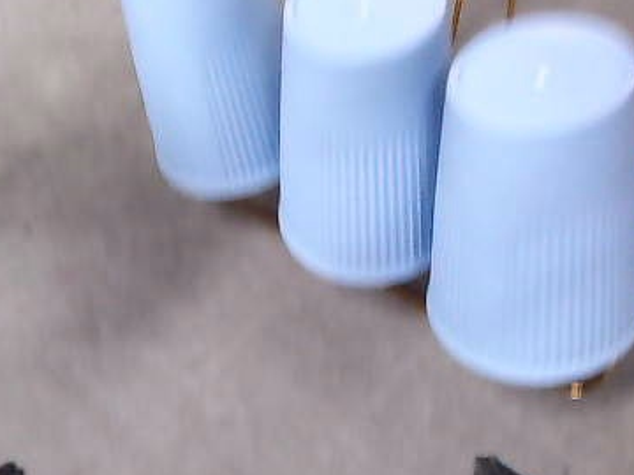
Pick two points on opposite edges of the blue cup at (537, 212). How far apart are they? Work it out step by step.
Actual size ~ 12.8 cm
Opposite edges: (537, 14), (537, 386)
Size in pixels = 386 - 14 = 372 px
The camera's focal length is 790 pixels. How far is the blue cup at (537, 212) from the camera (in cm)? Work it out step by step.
Depth = focal length * actual size / size in pixels = 790 * 12.8 / 372 = 27.2 cm
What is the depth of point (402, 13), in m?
0.270
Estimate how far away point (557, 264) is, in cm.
25.9
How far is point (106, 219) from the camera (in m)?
0.444
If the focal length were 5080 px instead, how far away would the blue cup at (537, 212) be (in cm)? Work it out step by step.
Depth = focal length * actual size / size in pixels = 5080 * 12.8 / 372 = 174.8 cm
